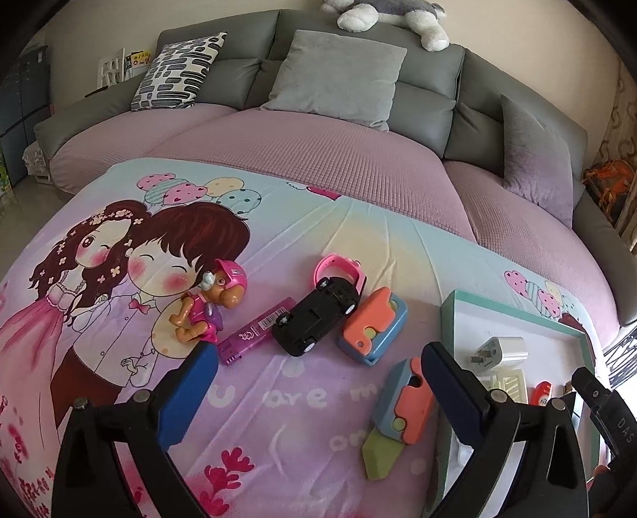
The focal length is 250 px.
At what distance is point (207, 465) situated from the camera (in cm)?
11.3

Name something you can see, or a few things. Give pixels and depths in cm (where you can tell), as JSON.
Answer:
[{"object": "cream wall", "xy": [238, 6]}, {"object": "grey cushion", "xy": [335, 76], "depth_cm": 61.5}, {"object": "patterned cushion", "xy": [177, 71]}]

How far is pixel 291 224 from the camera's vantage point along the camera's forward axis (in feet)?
0.95

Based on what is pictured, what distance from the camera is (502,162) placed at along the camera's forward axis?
662 mm

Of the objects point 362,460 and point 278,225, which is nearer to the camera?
point 362,460

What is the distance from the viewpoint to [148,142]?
507 millimetres

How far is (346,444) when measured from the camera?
142 mm

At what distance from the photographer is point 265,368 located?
0.18m

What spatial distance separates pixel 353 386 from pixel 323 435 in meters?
0.05

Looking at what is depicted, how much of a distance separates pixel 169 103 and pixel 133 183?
0.68 meters

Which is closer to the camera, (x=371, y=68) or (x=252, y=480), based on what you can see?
(x=252, y=480)

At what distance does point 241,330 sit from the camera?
0.18m

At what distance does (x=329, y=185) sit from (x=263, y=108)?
0.49 m

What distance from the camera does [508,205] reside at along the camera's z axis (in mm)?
502

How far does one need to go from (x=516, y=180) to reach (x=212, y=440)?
92.4 centimetres

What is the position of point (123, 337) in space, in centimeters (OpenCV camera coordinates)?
(-17.4, 6.7, 16.3)

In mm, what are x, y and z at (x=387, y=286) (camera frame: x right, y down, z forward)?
(71, 28, 249)

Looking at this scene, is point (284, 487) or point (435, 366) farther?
point (284, 487)
